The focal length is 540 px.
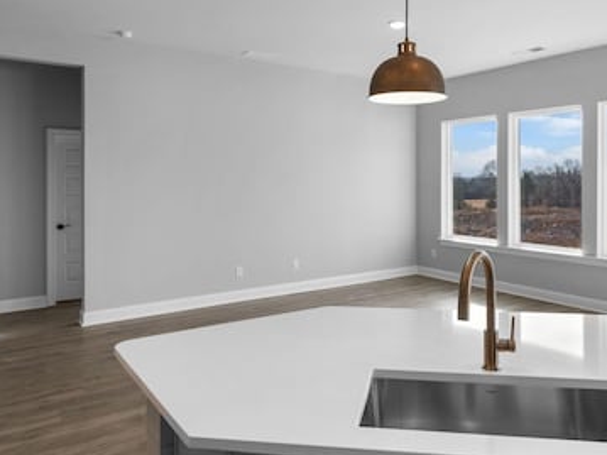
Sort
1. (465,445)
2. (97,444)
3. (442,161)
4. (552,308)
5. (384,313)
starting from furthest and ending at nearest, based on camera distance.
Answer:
(442,161) > (552,308) > (97,444) > (384,313) > (465,445)

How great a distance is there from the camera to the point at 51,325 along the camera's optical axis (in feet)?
18.0

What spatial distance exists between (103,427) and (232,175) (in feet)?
10.9

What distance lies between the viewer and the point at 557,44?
5082mm

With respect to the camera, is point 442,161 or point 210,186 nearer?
point 210,186

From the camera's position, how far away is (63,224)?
20.5 ft

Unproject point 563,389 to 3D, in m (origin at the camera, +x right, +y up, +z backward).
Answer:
(0.73, -0.45, -1.49)

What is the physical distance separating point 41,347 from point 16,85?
2760 mm

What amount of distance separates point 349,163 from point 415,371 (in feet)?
18.2

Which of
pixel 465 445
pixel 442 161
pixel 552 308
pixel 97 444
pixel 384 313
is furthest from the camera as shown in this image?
pixel 442 161

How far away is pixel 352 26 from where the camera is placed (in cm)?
467

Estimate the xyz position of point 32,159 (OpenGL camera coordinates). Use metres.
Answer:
(-2.82, 0.74, -6.06)

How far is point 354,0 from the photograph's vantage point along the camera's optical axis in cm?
399

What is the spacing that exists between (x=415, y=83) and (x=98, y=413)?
284cm

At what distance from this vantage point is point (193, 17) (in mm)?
4595

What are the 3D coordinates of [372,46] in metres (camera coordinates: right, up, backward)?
(0.71, 1.85, -5.37)

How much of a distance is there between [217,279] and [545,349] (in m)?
4.77

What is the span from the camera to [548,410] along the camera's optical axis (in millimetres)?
1518

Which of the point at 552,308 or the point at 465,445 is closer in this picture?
the point at 465,445

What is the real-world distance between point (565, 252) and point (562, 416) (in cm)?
473

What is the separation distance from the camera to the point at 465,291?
144cm

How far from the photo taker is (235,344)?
1.89m

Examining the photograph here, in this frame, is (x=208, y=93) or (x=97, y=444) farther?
(x=208, y=93)
